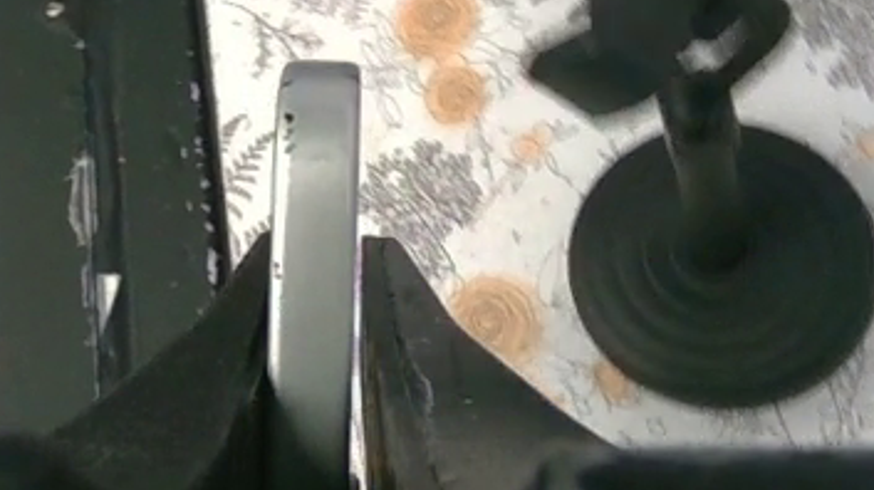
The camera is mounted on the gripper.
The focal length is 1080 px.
Prompt: Edge to edge, how wide is the stand @ [724, 248]?
Response: 10.9 cm

Prompt: I'd like the distance from the camera to the stand @ [724, 248].
Response: 38.0 cm

